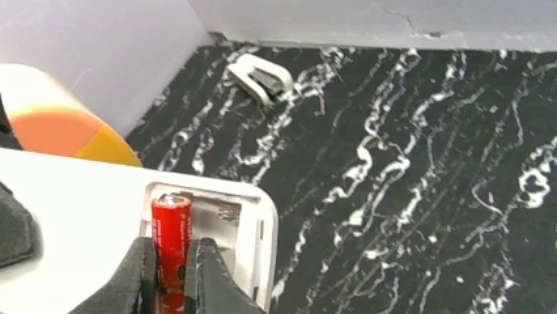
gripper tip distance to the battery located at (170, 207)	16 millimetres
